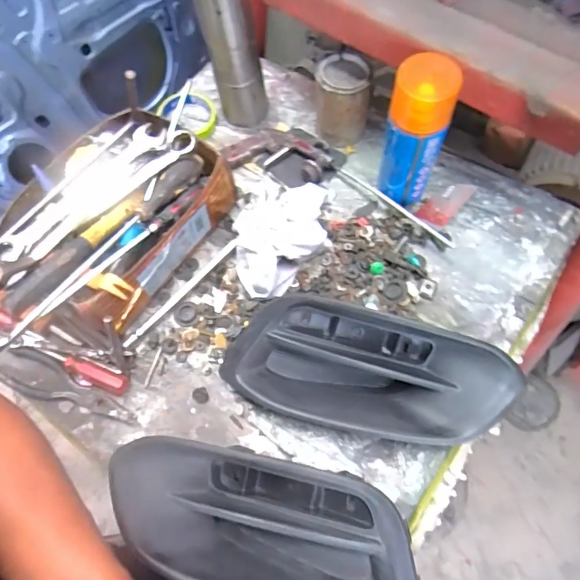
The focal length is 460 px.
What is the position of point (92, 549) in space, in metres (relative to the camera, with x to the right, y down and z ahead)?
(-0.132, 0.174, 0.310)

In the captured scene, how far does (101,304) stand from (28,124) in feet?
3.45

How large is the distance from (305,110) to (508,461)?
3.417 ft

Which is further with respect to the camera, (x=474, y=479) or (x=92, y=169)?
(x=474, y=479)

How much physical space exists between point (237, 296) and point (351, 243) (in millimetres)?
164

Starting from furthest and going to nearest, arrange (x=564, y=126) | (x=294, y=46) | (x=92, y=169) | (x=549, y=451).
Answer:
(x=549, y=451), (x=294, y=46), (x=92, y=169), (x=564, y=126)

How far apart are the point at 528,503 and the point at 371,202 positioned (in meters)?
0.98

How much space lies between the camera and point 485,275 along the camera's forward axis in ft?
1.90

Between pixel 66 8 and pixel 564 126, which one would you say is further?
pixel 66 8

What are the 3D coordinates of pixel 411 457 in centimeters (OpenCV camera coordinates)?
(13.1, 18.2, 50.2)

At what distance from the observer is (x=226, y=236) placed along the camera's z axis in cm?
63.4

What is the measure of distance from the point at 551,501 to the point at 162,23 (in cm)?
170.3

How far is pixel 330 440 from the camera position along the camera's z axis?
52.3cm

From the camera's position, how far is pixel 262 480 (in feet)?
1.59

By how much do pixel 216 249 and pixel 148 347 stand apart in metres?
0.16

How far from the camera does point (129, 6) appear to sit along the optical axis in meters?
1.32

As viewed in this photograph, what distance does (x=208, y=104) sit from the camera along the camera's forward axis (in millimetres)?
707

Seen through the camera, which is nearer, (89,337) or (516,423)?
(89,337)

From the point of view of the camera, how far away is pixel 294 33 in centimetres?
105.7

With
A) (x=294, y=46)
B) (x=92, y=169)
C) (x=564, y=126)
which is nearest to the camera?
(x=564, y=126)

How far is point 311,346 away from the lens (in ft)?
1.66

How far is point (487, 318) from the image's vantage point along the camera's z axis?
0.56 meters

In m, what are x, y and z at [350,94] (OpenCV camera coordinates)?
(0.076, -0.247, 0.587)
